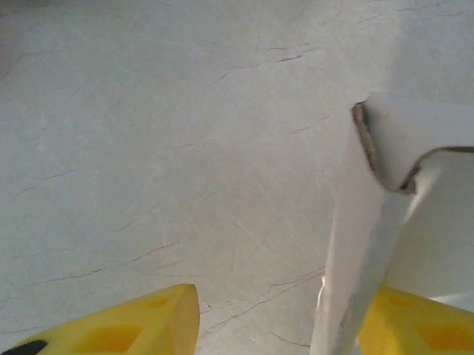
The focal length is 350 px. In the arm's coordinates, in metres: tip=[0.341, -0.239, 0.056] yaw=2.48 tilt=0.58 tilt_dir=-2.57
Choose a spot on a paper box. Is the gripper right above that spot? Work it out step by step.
Paper box: at (451, 216)
Going straight down, the gripper lands at: (256, 276)
Offset right in the picture ≈ 0.068 m
Offset up in the picture ≈ 0.021 m
Picture right, in the arm's axes = (cos(yaw), sin(yaw)) = (cos(2.48), sin(2.48)) = (-0.789, 0.614)
Picture up, in the arm's axes = (-sin(yaw), cos(yaw)) = (-0.614, -0.789)
Move = offset right * picture right + offset up * picture up = 0.068 * (-0.789, 0.614) + 0.021 * (-0.614, -0.789) = (-0.067, 0.025) m
New position = tip + move = (0.341, -0.239) + (-0.067, 0.025) = (0.274, -0.214) m
Length of the move = sqrt((-0.067)^2 + 0.025^2) = 0.072 m
Lined up (within 0.02 m)? 0.072 >= 0.02, so no
